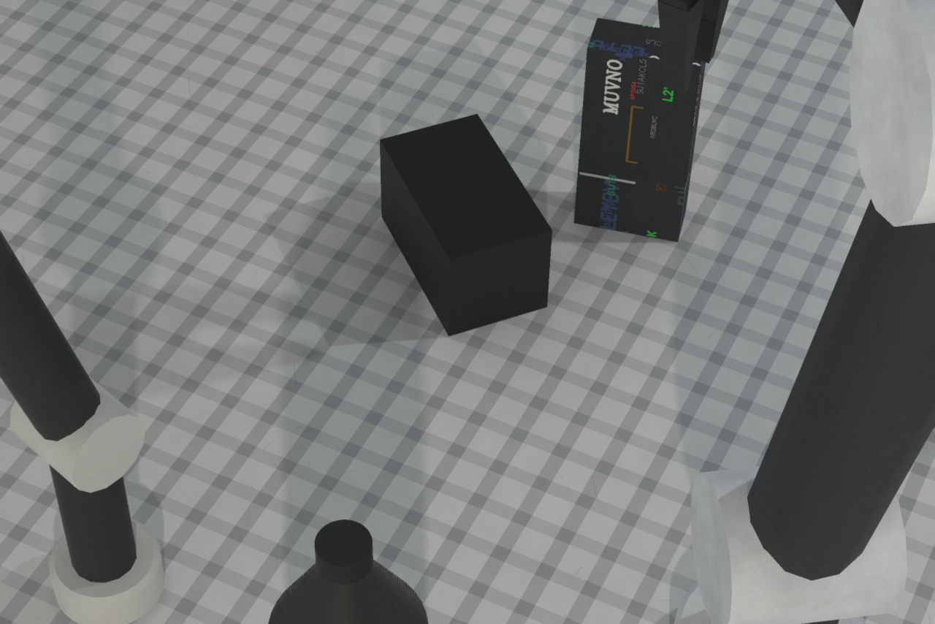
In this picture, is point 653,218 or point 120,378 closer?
point 120,378

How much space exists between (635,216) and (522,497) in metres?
0.294

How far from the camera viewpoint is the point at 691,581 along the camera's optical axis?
4.451 feet

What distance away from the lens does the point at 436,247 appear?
4.843 ft

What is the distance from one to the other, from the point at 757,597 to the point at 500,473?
305mm

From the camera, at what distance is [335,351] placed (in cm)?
150.2

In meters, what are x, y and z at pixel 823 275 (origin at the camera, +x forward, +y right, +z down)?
(1.567, 0.291, -0.030)

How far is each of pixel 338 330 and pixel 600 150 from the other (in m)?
0.255

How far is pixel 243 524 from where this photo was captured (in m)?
1.385

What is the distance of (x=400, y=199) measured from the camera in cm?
153.5

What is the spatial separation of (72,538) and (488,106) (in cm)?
61.3

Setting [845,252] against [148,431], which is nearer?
[148,431]

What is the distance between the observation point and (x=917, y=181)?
77.2 cm

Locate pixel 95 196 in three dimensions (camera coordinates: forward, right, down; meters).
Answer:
(1.620, -0.314, -0.098)

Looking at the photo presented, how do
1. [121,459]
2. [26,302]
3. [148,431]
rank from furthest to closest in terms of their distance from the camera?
[148,431] > [121,459] > [26,302]

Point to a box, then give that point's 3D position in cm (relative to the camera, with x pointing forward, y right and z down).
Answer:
[635,135], at (152.0, 13.3, -14.0)

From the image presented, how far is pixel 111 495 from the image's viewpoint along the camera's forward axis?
1.250 metres

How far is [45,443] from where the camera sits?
3.931 ft
